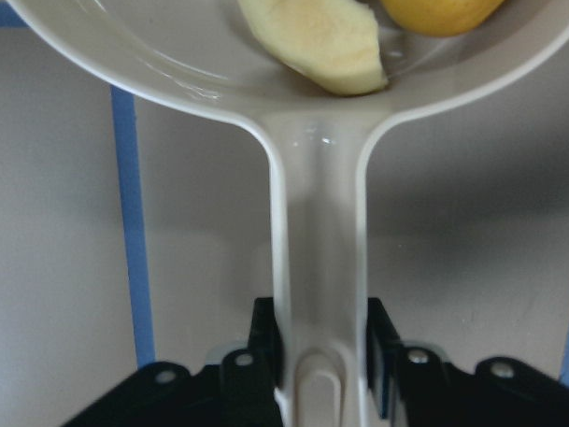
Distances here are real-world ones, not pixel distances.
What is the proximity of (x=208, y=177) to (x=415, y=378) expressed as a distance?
142mm

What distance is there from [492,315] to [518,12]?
15.3cm

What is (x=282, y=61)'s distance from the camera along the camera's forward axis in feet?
0.53

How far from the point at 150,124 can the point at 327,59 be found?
0.10 m

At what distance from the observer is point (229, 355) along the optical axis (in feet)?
0.35

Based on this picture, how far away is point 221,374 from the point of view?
101 millimetres

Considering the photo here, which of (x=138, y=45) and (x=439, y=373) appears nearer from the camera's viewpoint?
(x=439, y=373)

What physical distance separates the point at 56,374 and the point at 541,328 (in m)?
0.26

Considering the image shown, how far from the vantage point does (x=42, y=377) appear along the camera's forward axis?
0.23m

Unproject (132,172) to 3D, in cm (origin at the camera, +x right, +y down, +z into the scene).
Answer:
(-7.4, -2.0, 21.0)

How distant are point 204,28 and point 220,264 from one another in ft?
0.36

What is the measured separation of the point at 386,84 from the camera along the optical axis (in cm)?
15.9

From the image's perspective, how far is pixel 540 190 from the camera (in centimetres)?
22.2

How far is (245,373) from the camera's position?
0.10 meters

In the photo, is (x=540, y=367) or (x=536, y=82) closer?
(x=536, y=82)

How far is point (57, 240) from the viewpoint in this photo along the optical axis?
0.703 ft

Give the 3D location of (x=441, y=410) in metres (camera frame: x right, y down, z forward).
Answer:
(0.033, 0.041, 0.090)

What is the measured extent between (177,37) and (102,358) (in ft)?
0.54

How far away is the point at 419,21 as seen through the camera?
157 millimetres

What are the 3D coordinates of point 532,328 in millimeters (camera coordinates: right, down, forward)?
(135, 63, 236)

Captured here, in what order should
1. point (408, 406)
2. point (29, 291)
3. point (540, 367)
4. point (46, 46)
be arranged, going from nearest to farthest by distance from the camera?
point (408, 406) → point (46, 46) → point (29, 291) → point (540, 367)

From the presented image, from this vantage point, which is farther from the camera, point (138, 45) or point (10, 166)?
point (10, 166)

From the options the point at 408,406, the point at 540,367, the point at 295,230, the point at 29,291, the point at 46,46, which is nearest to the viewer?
the point at 408,406
